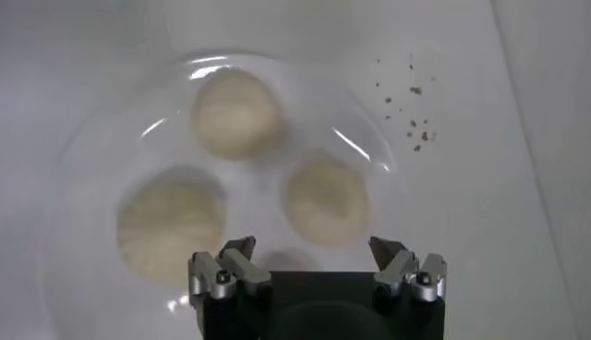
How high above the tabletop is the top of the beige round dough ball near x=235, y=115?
~0.9 inches.
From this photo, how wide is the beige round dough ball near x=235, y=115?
~3.3 inches.
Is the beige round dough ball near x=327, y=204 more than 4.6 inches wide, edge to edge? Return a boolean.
False
